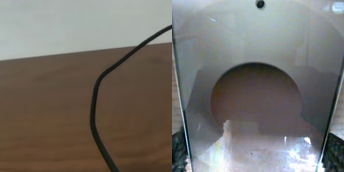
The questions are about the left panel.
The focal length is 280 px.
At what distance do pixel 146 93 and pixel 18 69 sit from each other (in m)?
0.29

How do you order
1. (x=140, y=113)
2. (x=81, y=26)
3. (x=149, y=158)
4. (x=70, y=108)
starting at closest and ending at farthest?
(x=149, y=158), (x=140, y=113), (x=70, y=108), (x=81, y=26)

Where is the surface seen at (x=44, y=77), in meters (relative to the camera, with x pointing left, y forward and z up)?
(0.078, 0.548, 0.017)

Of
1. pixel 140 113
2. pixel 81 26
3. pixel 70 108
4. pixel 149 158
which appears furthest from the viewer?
pixel 81 26

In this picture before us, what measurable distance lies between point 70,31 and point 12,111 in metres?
0.24

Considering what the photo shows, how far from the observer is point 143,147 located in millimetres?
338

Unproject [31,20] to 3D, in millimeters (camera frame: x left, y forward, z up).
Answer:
(114, 604, 138)

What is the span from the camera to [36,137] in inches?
15.41

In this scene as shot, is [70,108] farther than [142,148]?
Yes

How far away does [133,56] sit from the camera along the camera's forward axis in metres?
0.57

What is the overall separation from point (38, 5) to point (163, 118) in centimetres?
36.1

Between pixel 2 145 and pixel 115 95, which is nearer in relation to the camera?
pixel 2 145

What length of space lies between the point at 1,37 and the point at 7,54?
1.60 inches

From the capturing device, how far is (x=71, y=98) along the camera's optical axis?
1.531 ft

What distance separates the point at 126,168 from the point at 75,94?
0.618 feet

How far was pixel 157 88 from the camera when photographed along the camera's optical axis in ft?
1.47

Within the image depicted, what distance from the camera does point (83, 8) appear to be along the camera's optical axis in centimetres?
58.8

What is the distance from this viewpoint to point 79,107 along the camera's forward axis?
437 millimetres

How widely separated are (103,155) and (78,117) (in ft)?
0.31

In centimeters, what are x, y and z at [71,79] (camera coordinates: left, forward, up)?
(2.6, 52.4, 1.2)

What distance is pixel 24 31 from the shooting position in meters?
0.62

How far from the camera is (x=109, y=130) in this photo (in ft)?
1.24

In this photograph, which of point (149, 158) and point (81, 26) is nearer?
point (149, 158)
